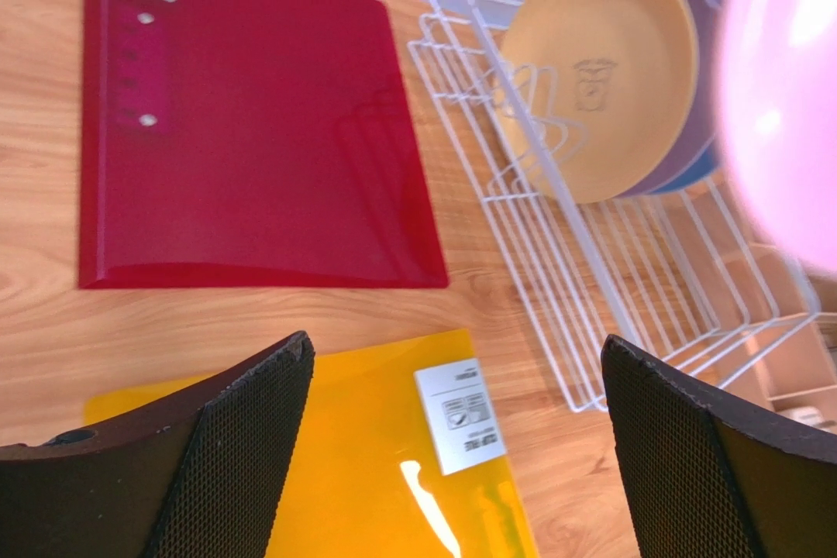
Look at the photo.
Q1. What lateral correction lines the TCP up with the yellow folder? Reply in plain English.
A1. Probably 5.1 cm to the left.

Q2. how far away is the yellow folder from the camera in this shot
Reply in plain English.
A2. Around 30.6 cm.

